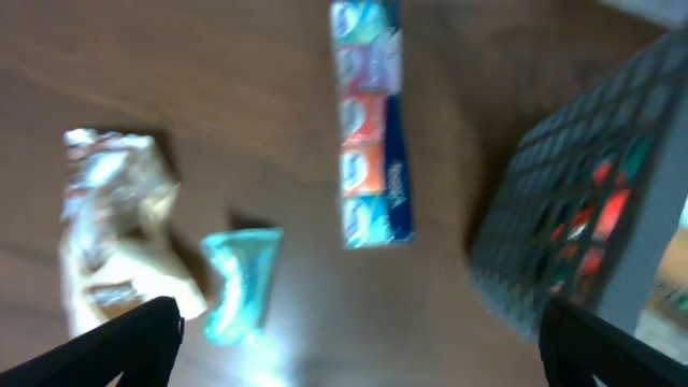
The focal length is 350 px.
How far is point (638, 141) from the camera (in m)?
0.170
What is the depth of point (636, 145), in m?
0.169
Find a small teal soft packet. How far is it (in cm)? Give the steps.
Position in the image: (240, 252)
Opposite edges: (240, 230), (246, 335)
Size in the image = √((246 - 240)² + (335 - 230)²) = 105 px
Real size ≈ 11.0 cm
Distance from the camera = focal length · real size / size in the image = 350 · 11.0 / 105 = 36.7 cm
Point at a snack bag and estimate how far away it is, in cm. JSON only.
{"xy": [123, 268], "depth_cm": 34.4}
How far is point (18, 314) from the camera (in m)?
0.387
